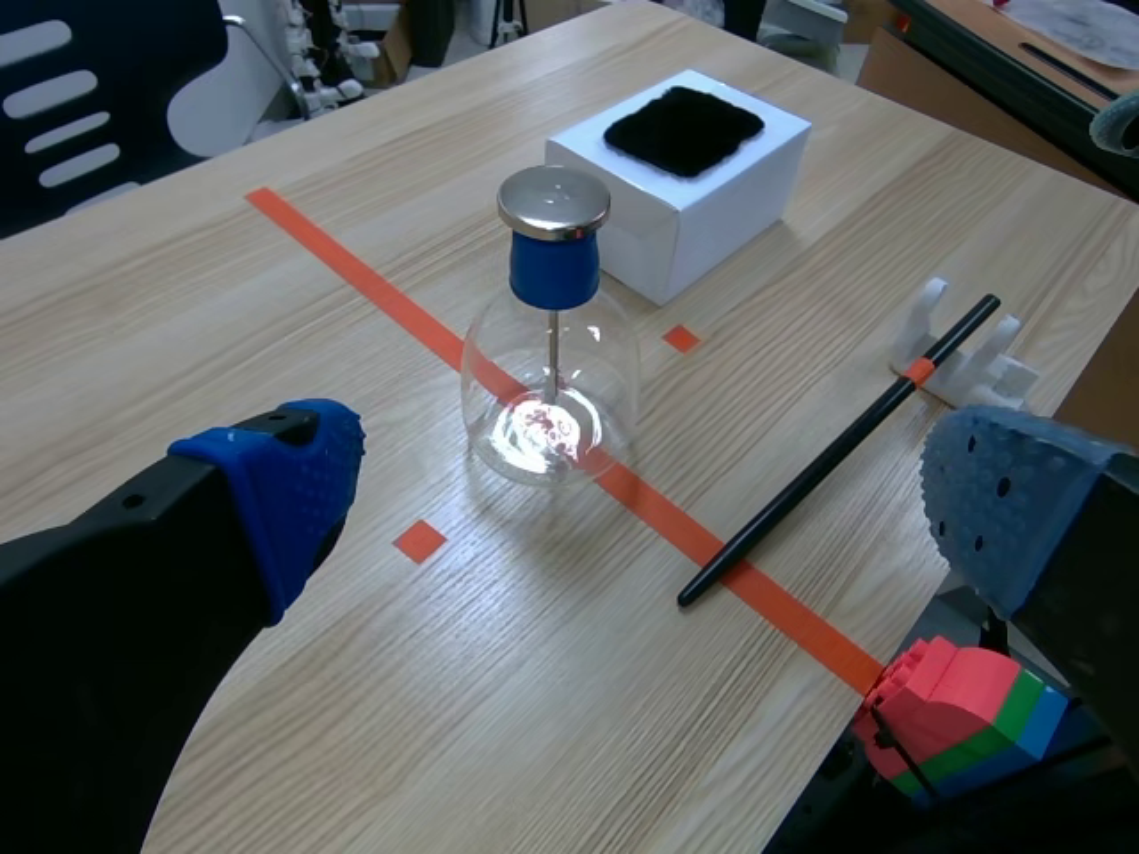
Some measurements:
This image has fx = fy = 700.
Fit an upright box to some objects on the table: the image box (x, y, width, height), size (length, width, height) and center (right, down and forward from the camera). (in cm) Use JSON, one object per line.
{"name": "clear glass jar", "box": [461, 167, 178, 319], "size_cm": [8.4, 6.2, 15.5], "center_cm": [-0.7, -3.1, 33.4]}

